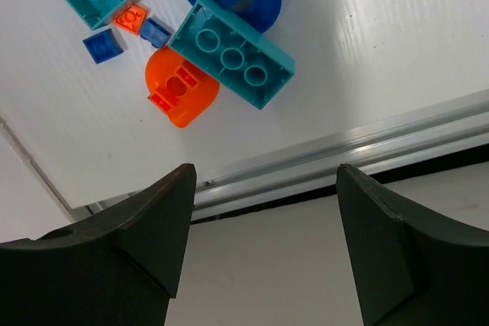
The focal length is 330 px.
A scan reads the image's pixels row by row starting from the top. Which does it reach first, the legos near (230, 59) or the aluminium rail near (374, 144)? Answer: The legos.
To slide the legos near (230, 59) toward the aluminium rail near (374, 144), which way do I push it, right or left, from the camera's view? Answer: Right.
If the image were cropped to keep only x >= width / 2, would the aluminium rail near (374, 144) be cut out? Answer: No.
